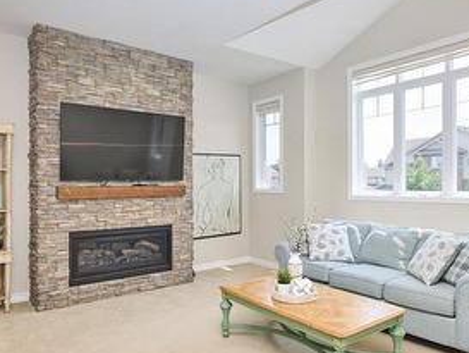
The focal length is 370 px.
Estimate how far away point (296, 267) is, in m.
2.889
